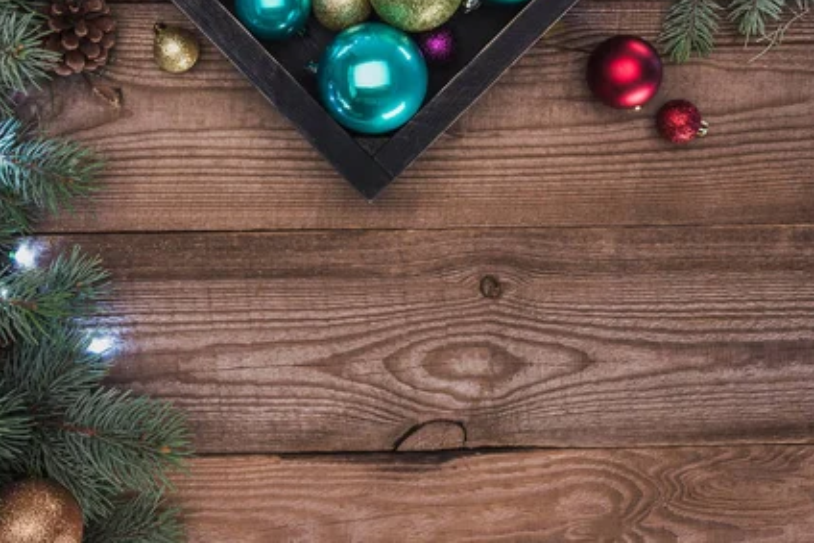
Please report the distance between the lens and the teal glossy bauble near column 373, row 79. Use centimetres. 96.7
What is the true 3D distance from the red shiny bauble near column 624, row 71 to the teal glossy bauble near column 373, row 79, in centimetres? 20.2
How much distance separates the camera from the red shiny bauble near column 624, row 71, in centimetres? 104.4
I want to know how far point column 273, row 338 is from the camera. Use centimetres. 108.6
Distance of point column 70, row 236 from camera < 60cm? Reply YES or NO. NO
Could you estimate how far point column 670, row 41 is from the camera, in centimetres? 107.8
